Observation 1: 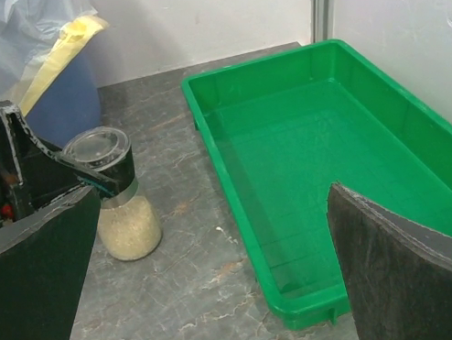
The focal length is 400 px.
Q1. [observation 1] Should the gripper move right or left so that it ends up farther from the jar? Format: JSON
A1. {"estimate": "right"}

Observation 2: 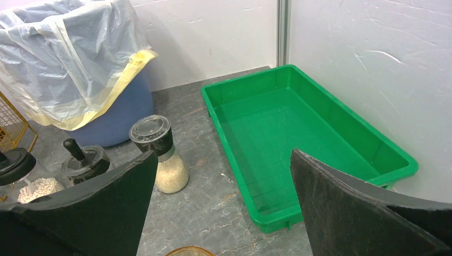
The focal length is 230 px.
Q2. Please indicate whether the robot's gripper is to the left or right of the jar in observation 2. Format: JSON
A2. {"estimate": "right"}

